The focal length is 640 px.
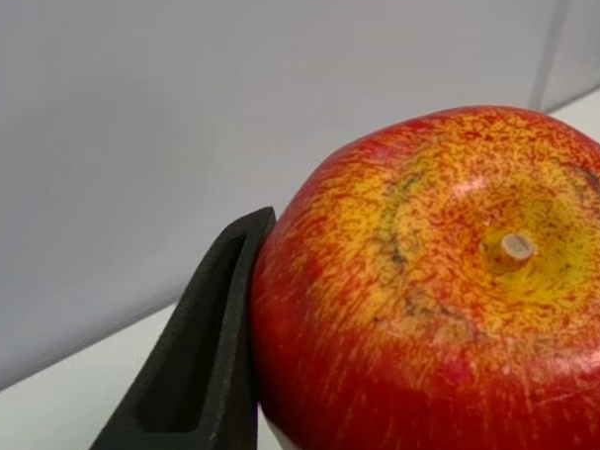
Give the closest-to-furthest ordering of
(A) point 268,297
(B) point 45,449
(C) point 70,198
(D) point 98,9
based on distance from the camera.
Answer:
(A) point 268,297, (D) point 98,9, (C) point 70,198, (B) point 45,449

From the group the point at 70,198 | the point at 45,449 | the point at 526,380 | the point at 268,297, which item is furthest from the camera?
the point at 45,449

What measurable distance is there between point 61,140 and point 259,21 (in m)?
0.085

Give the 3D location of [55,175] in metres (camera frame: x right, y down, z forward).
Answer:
(-0.089, -0.018, 0.262)

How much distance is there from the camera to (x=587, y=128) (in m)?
0.406

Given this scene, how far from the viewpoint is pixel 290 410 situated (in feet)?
0.279

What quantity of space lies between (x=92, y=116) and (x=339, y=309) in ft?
0.640

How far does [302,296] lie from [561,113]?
1.272 ft

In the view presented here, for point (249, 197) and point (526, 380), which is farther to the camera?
point (249, 197)

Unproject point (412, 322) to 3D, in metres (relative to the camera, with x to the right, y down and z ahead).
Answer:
(0.014, 0.012, 0.075)

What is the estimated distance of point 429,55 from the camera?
324 mm

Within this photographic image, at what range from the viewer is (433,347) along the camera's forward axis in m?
0.073

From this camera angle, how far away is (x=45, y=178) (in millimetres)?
260

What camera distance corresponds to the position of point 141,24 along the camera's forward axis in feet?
0.778

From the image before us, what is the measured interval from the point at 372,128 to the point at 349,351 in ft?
0.889

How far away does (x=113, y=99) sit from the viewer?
0.826 ft

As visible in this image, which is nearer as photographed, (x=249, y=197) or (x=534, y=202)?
(x=534, y=202)

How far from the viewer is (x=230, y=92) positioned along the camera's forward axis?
0.276 meters

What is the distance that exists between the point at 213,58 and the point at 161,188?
0.206 ft

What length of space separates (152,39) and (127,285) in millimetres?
126

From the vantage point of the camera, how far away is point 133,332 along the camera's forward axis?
1.098ft

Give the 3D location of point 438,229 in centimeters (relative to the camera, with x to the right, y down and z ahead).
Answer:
(1.8, 0.1, 8.4)

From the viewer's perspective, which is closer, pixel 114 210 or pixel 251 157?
pixel 114 210
